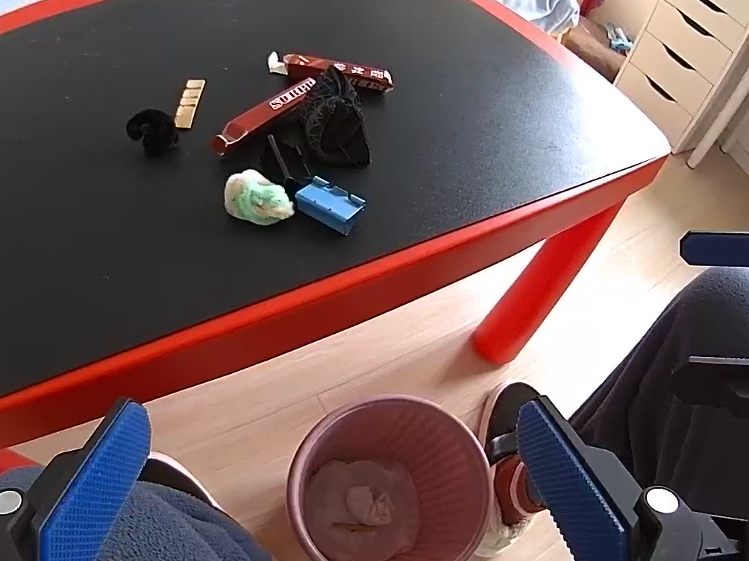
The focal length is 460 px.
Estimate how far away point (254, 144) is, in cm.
27.5
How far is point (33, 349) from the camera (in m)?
0.183
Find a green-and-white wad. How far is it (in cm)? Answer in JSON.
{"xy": [258, 198], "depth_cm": 23.0}
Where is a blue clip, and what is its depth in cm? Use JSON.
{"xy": [329, 208], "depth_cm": 23.1}
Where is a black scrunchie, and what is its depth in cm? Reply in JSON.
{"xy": [154, 133], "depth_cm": 25.4}
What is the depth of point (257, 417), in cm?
64.5
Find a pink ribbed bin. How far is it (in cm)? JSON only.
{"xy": [389, 491], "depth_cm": 57.7}
